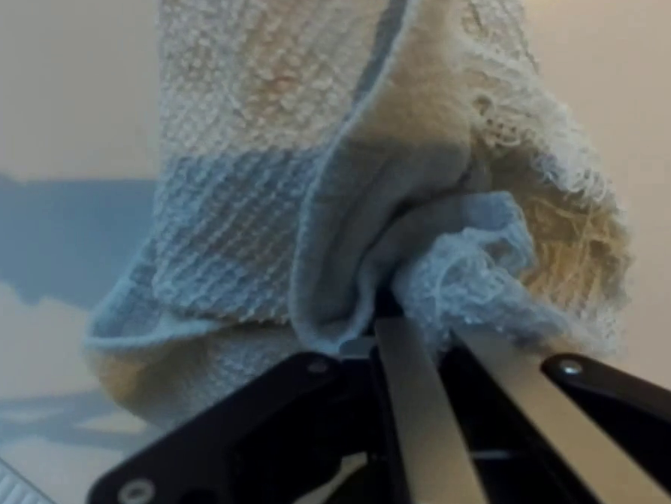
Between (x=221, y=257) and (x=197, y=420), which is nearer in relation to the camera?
(x=197, y=420)

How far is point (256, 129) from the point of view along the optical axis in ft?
0.453

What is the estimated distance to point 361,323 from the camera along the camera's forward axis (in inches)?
5.86

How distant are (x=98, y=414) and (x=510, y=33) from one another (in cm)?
20.9

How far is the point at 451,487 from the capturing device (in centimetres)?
7.6

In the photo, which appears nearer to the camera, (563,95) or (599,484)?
(599,484)

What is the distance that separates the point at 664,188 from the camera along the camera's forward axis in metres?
0.190

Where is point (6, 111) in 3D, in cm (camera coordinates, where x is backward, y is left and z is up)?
(-19.0, 11.7, 5.0)

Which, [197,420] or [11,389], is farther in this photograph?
[11,389]

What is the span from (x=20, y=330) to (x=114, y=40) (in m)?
0.122

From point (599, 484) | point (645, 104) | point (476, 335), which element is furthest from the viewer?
point (645, 104)

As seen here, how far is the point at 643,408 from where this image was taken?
0.361 feet

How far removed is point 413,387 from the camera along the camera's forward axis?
4.14 inches

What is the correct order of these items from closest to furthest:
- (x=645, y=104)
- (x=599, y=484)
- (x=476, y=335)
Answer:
(x=599, y=484)
(x=476, y=335)
(x=645, y=104)

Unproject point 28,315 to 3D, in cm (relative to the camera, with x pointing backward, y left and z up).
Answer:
(-21.5, 12.3, -2.5)

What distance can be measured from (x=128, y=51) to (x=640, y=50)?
6.45 inches

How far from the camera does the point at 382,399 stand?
0.100m

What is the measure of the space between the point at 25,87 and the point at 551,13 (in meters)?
0.176

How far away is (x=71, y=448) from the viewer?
23.4cm

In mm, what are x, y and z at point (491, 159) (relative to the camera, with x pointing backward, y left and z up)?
(-139, -38, 23)

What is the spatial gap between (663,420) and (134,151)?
0.563 ft

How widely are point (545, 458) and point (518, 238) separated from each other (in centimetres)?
5.6

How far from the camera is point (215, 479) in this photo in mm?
84
